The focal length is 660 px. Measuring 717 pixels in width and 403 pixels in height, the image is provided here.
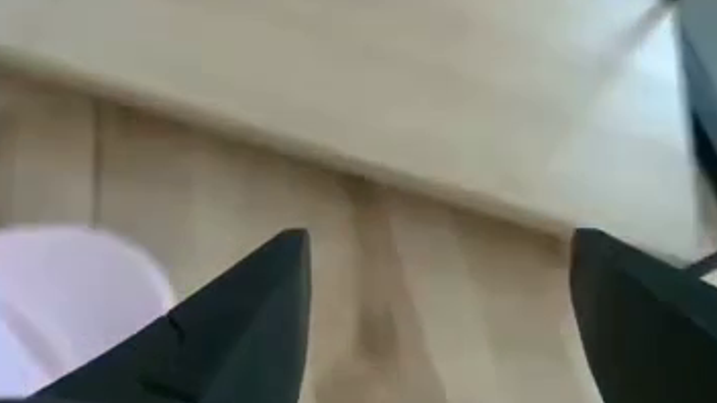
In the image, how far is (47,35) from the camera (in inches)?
11.32

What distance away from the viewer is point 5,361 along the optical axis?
24.8 centimetres

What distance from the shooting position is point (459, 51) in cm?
35.4

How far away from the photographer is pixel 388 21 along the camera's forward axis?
351mm

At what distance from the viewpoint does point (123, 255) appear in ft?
0.98

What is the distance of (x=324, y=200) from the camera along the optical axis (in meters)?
0.34

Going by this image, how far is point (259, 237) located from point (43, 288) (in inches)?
3.64

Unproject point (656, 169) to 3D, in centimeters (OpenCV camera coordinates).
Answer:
(16.1, -1.7, 35.1)

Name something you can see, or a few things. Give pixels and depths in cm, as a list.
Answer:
- shelf (298, 5): 33.8 cm

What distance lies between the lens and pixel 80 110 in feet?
1.07

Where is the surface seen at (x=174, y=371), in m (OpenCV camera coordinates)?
(-0.017, 0.016, 0.064)

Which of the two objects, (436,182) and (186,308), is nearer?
(186,308)

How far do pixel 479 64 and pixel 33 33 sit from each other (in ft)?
0.71

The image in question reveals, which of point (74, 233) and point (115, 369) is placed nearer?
point (115, 369)

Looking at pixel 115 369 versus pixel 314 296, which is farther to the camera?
pixel 314 296

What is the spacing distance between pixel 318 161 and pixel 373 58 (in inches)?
2.56

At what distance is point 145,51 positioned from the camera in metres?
0.30

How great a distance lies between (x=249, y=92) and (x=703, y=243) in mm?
266
